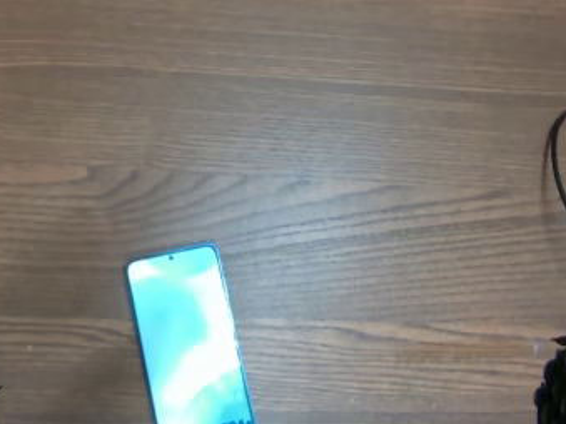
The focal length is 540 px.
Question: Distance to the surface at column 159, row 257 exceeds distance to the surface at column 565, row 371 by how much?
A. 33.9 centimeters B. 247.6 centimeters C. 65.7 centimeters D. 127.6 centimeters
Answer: A.

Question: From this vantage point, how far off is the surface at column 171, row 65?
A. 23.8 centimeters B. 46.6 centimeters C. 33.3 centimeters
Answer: B.

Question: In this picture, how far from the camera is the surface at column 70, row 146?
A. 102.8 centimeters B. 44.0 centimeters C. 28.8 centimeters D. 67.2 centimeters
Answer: B.

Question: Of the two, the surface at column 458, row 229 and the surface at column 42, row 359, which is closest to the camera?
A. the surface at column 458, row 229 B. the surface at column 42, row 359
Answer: B.

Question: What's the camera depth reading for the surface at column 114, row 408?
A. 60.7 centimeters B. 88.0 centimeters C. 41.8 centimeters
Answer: C.

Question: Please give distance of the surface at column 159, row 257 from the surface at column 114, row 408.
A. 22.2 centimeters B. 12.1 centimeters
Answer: B.

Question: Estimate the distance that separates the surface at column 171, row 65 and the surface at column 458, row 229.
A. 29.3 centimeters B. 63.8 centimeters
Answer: A.

